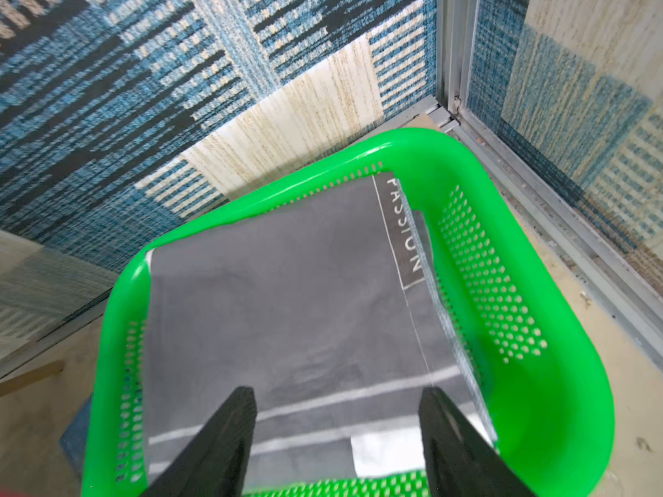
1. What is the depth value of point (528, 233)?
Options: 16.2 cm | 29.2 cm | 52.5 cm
29.2 cm
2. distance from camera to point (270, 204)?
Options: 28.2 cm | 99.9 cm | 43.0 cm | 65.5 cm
28.2 cm
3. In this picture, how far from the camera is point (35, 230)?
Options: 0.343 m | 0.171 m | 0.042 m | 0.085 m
0.343 m
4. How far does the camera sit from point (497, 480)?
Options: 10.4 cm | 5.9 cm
5.9 cm
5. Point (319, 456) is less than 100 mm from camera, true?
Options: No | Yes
No
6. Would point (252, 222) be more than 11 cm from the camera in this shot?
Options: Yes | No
Yes
